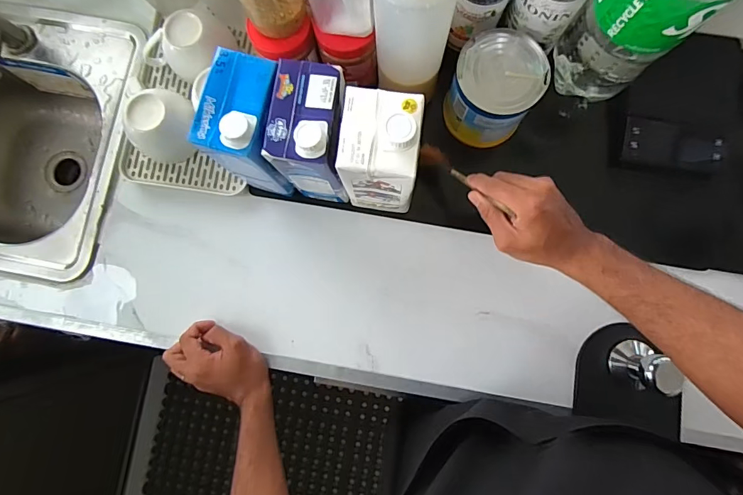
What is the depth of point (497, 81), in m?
0.470
